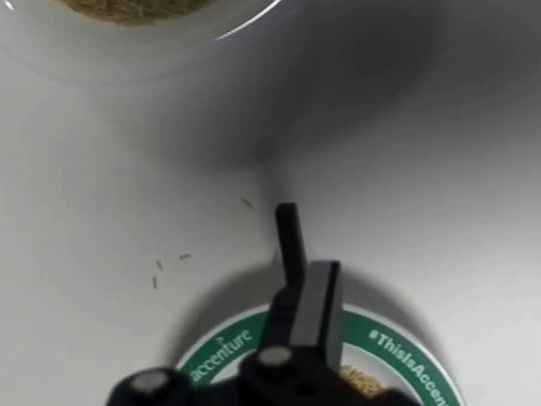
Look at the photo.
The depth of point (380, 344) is 0.336 m.
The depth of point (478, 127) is 0.359 m.
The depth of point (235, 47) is 0.384 m.
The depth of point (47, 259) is 0.420 m.
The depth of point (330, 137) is 0.378 m.
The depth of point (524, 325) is 0.363 m.
